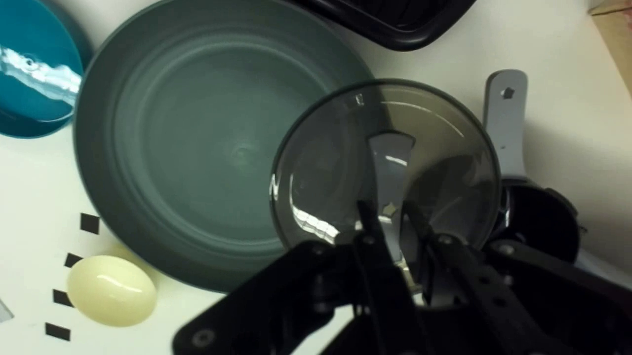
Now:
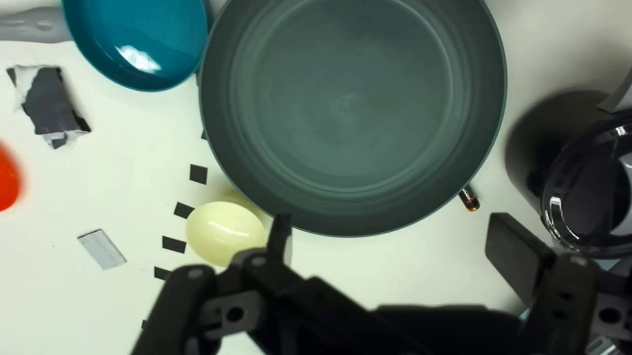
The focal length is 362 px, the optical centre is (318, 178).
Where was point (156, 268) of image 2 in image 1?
[47, 324]
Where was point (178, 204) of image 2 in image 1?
[69, 255]
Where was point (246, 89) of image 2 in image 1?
[132, 137]
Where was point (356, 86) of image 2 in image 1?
[249, 136]
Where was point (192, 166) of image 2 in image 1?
[83, 215]
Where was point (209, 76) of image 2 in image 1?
[84, 124]
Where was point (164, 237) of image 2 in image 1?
[54, 291]
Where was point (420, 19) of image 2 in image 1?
[307, 72]
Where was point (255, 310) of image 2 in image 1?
on the gripper
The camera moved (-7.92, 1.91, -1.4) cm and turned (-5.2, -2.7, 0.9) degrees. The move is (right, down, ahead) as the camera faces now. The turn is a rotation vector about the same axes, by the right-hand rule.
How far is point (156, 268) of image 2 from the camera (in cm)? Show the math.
In image 1: (47, 324)
Lens distortion: small
Without the rotation = (47, 324) rotated by (5.2, 2.7, -0.9) degrees = (82, 287)
Shift in x = 82 - 156 = -74 px
Pixels from centre = 82 - 318 = -236 px
Depth = (focal length * move right - pixels from centre * move ahead) / shift = (362 * (-7.92) - (-236) * (-1.4)) / (-74) = (-2867.04 - 330.4) / (-74) = -3197.44 / (-74) = 43.2 cm
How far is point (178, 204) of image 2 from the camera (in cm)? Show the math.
In image 1: (69, 255)
Lens distortion: small
Without the rotation = (69, 255) rotated by (5.2, 2.7, -0.9) degrees = (98, 223)
Shift in x = 98 - 178 = -80 px
Pixels from centre = 98 - 318 = -220 px
Depth = (focal length * move right - pixels from centre * move ahead) / shift = (362 * (-7.92) - (-220) * (-1.4)) / (-80) = (-2867.04 - 308) / (-80) = -3175.04 / (-80) = 39.7 cm
